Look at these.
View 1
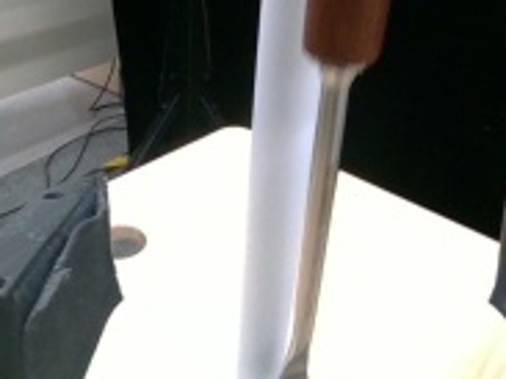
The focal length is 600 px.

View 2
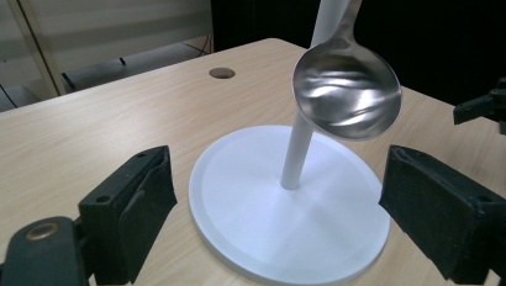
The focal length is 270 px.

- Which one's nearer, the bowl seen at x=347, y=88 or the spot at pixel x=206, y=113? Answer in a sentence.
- Between the spot at pixel x=206, y=113 and the bowl seen at x=347, y=88, the nearer to the camera turns out to be the bowl seen at x=347, y=88.
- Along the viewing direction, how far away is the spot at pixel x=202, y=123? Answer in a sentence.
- Seen from the camera, the spot at pixel x=202, y=123 lies at a depth of 0.376m.
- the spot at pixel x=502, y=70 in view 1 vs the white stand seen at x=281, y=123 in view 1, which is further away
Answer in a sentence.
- In terms of distance to the camera, between the spot at pixel x=502, y=70 in view 1 and the white stand seen at x=281, y=123 in view 1 the larger belongs to the spot at pixel x=502, y=70 in view 1.
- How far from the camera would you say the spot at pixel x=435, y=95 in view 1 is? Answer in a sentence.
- The spot at pixel x=435, y=95 in view 1 lies at roughly 1.217m from the camera.
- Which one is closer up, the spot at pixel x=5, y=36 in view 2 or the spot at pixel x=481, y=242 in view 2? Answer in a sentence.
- Looking at the spot at pixel x=5, y=36 in view 2 and the spot at pixel x=481, y=242 in view 2, the camera sits closer to the spot at pixel x=481, y=242 in view 2.
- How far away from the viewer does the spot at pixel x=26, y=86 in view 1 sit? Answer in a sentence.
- The depth of the spot at pixel x=26, y=86 in view 1 is 1.739m.
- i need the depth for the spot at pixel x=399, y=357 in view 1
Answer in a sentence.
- The spot at pixel x=399, y=357 in view 1 sits 0.449m from the camera.
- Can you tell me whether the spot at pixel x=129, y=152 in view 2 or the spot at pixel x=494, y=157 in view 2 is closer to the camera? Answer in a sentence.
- Checking the spot at pixel x=129, y=152 in view 2 against the spot at pixel x=494, y=157 in view 2, the one with less depth is the spot at pixel x=129, y=152 in view 2.
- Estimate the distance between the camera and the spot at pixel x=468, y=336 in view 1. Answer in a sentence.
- The z-distance from the camera to the spot at pixel x=468, y=336 in view 1 is 0.473m.
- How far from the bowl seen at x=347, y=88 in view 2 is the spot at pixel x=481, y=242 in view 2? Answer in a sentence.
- The 3D distance between the spot at pixel x=481, y=242 in view 2 and the bowl seen at x=347, y=88 in view 2 comes to 0.111m.
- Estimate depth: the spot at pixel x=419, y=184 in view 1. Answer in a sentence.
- The distance from the camera to the spot at pixel x=419, y=184 in view 1 is 1.323m.
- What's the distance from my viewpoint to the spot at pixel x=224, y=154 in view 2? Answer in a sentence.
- The image puts the spot at pixel x=224, y=154 in view 2 at a depth of 0.316m.
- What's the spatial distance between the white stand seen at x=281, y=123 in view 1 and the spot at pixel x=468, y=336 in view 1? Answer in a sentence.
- The direct distance between the white stand seen at x=281, y=123 in view 1 and the spot at pixel x=468, y=336 in view 1 works out to 0.372m.
